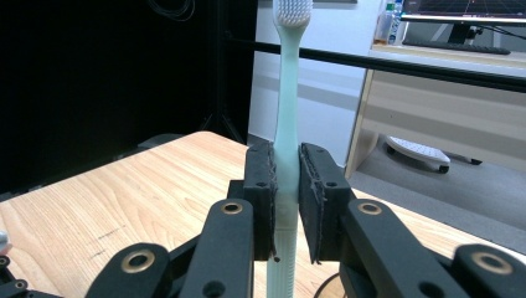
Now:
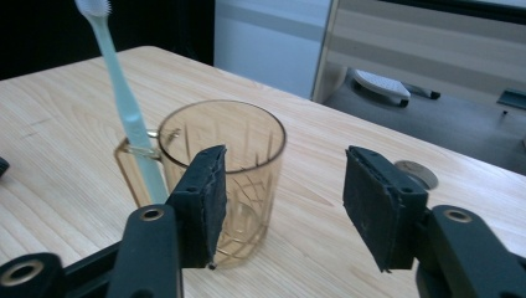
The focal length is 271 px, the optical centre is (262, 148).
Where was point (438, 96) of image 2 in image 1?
[480, 162]
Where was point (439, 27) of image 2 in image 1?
[482, 99]
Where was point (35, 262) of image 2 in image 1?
on the gripper
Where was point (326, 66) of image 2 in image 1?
[361, 133]
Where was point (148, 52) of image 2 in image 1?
[204, 139]
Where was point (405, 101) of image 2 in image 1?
[444, 167]
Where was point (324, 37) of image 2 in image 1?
[359, 107]
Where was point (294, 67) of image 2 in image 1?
[328, 134]
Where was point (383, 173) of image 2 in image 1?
on the gripper
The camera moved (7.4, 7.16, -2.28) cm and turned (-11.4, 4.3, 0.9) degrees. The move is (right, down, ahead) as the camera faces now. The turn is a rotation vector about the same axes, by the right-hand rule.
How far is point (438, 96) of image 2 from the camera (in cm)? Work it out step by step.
Match in image 1: (480, 162)
Lens distortion: small
Corrected for the turn = (480, 162) rotated by (11.4, -4.3, -0.9) degrees = (450, 105)
Disparity in x = 450 - 438 = 12 px
Pixels from centre = 450 - 262 = 188 px
Depth = (focal length * move right - pixels from centre * move ahead) / disparity = (271 * 7.4 - 188 * (-2.28)) / 12 = (2005.4 - (-428.64)) / 12 = 2434.04 / 12 = 202.8 cm
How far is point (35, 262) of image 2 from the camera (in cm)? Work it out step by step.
Match in image 1: it moves with the camera, so can't triangulate
Estimated depth ~ 5.4 cm
